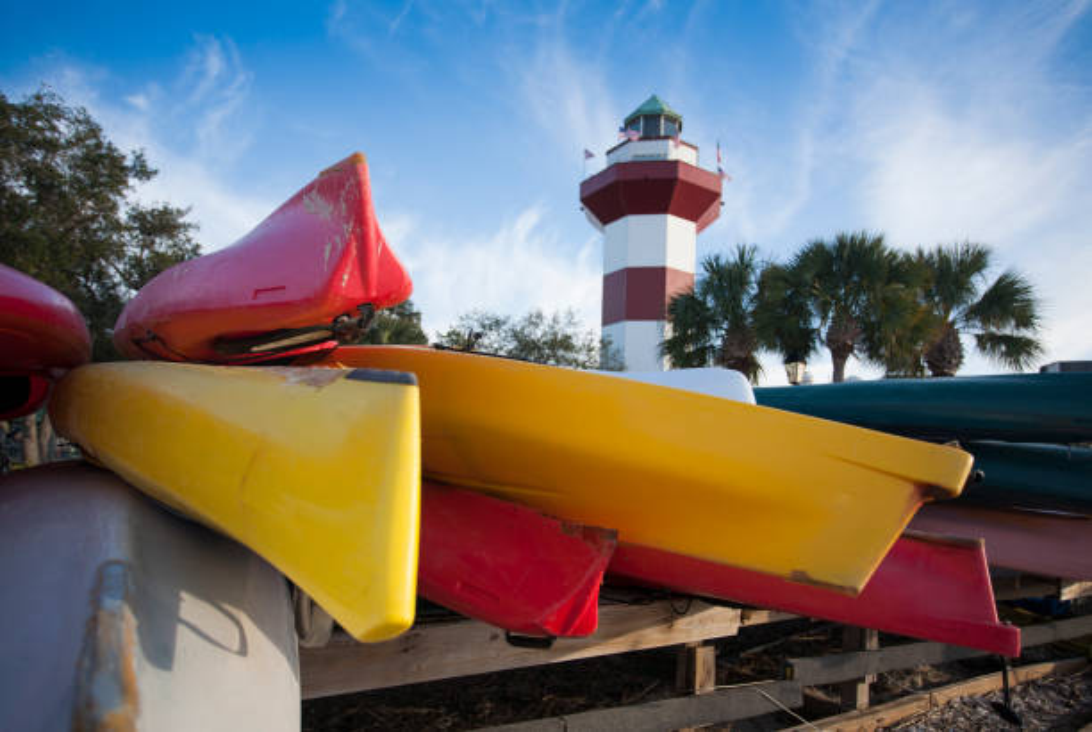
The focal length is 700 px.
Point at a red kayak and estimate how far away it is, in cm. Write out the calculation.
Position in the image: (887, 598)
Edges: (609, 570), (1019, 634)
Apparent size = sqrt((1019 - 609)^2 + (634 - 570)^2) = 415 px
Physical size: about 112.0 cm
Depth = focal length * physical size / apparent size = 700 * 112.0 / 415 = 188.9 cm
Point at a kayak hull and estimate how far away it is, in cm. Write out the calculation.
Position in the image: (673, 465)
Edges: (330, 363), (957, 491)
Apparent size = sqrt((957 - 330)^2 + (491 - 363)^2) = 640 px
Physical size: about 143.1 cm
Depth = focal length * physical size / apparent size = 700 * 143.1 / 640 = 156.5 cm
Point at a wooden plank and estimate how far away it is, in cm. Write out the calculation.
Position in the image: (496, 650)
Edges: (300, 672), (736, 618)
Apparent size = sqrt((736 - 300)^2 + (672 - 618)^2) = 439 px
Physical size: about 121.9 cm
Depth = focal length * physical size / apparent size = 700 * 121.9 / 439 = 194.4 cm
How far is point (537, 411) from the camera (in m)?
1.593
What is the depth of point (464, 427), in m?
1.620
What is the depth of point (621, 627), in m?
2.193
